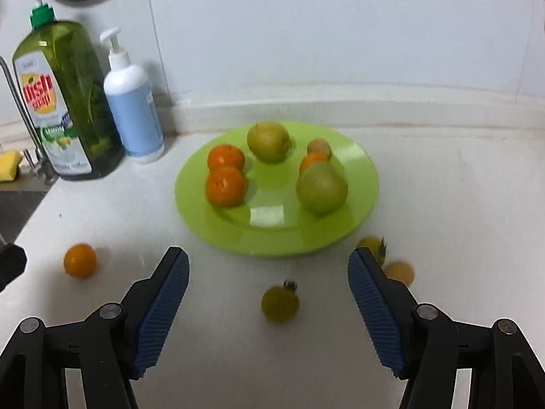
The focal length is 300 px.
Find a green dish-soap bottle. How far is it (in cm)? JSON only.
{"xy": [57, 67], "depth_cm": 27.6}
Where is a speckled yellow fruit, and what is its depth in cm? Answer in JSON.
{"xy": [400, 271], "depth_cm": 21.3}
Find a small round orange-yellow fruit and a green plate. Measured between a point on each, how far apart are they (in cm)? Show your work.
Small round orange-yellow fruit: pixel (81, 258), depth ≈ 23.9 cm
Green plate: pixel (270, 225), depth ≈ 28.9 cm
Offset across the image ≈ 18.3 cm
Depth offset = 28.9 - 23.9 = 5.0 cm
Distance = √(offset across the image² + depth offset²) = √(18.3² + 5.0²) = 19.0 cm
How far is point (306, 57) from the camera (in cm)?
39.0
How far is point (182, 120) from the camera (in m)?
0.44
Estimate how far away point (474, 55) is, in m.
0.36
